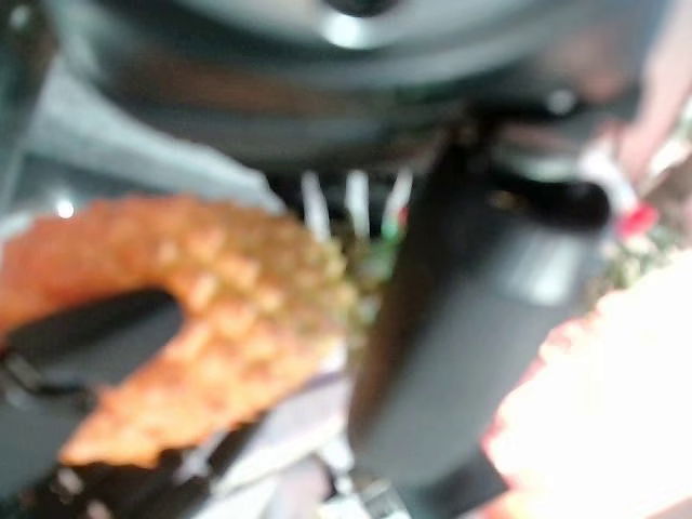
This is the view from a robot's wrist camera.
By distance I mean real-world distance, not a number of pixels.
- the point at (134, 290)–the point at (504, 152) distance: 13.3 cm
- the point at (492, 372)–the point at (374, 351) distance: 2.6 cm
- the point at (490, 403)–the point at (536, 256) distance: 3.4 cm
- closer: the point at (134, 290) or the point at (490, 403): the point at (490, 403)
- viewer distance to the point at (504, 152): 6.6 cm
